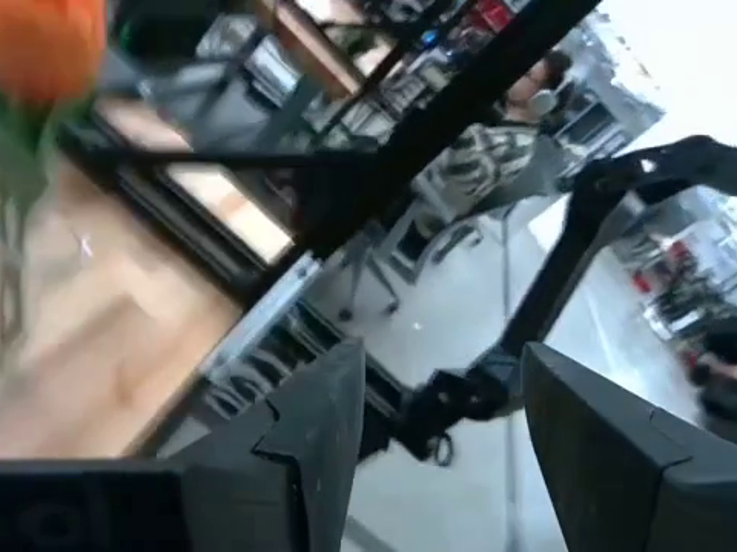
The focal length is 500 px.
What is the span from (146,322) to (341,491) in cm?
43.5

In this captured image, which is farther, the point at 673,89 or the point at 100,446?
the point at 673,89

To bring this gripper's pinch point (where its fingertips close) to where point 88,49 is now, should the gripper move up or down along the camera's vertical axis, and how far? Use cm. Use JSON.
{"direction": "up", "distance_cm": 8.4}

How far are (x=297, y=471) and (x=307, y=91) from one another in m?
1.537

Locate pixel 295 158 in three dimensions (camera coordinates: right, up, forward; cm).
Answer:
(-6.8, 11.0, 47.5)

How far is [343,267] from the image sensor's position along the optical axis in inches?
93.59

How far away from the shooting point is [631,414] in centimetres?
6.9

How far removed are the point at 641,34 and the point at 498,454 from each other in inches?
132.07

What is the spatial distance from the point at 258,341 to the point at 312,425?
0.488 metres

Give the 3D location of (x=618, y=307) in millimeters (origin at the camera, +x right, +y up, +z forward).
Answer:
(2625, -331, 5031)

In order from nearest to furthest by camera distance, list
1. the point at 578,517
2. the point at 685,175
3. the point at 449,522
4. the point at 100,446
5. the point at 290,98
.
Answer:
the point at 578,517
the point at 100,446
the point at 685,175
the point at 290,98
the point at 449,522

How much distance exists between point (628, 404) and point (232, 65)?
270.4cm

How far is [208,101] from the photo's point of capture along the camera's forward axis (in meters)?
2.243

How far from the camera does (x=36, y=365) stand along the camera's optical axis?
384 millimetres

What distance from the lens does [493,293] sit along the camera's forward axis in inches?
150.20

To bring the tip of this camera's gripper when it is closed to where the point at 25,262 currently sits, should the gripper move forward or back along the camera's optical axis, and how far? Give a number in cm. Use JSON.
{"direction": "forward", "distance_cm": 18.0}

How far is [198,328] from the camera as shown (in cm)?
51.0

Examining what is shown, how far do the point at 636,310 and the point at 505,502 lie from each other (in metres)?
3.891

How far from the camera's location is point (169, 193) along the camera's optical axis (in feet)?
1.903

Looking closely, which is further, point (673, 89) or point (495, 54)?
point (673, 89)

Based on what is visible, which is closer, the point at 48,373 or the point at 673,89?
the point at 48,373

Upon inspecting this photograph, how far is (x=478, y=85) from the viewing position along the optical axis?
405 mm

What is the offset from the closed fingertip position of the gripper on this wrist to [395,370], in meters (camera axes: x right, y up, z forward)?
(0.107, -0.408, 2.142)

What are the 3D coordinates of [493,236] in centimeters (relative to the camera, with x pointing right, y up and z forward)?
(124.3, 38.7, 485.5)

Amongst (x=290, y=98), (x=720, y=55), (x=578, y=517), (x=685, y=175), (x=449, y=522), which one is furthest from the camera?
(x=720, y=55)

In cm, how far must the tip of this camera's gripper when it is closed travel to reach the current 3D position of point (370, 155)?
37.3

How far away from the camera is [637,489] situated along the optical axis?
0.200 ft
